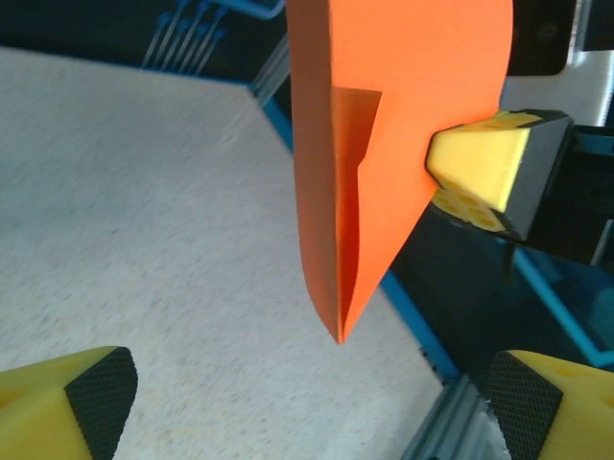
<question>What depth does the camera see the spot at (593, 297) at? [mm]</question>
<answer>~569 mm.</answer>
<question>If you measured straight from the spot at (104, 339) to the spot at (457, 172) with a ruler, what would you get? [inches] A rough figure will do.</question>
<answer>~14 in.</answer>
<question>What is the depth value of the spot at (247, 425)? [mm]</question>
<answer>~395 mm.</answer>
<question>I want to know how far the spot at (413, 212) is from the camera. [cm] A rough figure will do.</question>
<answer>~15 cm.</answer>
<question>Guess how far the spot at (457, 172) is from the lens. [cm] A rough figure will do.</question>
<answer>~15 cm.</answer>
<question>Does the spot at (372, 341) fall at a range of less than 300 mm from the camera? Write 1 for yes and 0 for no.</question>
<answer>0</answer>
